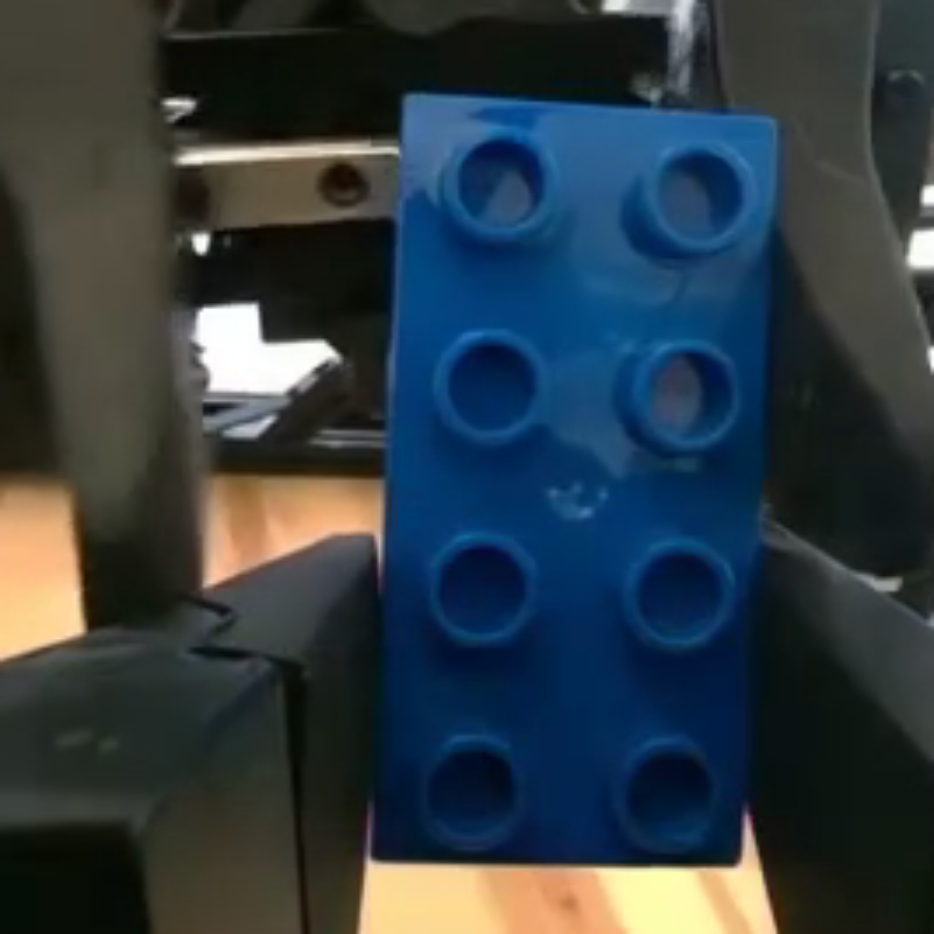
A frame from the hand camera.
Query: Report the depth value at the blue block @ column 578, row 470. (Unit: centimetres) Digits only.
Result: 9
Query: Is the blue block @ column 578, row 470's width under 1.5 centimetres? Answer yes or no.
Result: No
